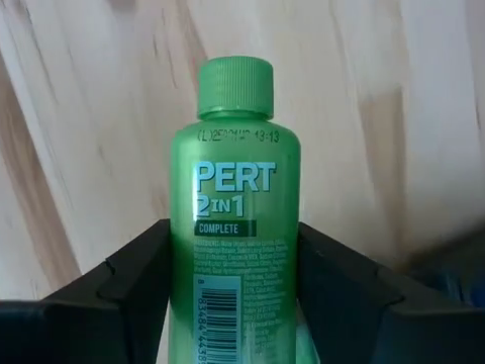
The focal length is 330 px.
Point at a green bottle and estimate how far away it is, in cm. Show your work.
Pixel: (235, 152)
Edge pixels: (170, 209), (298, 211)
Size in pixels = √((298 - 170)² + (211 - 209)²) = 128 px
Actual size ≈ 3.7 cm
Distance = focal length × actual size / size in pixels = 330 × 3.7 / 128 = 9.5 cm
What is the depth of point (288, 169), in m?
0.09
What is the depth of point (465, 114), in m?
0.21
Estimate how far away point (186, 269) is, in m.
0.09
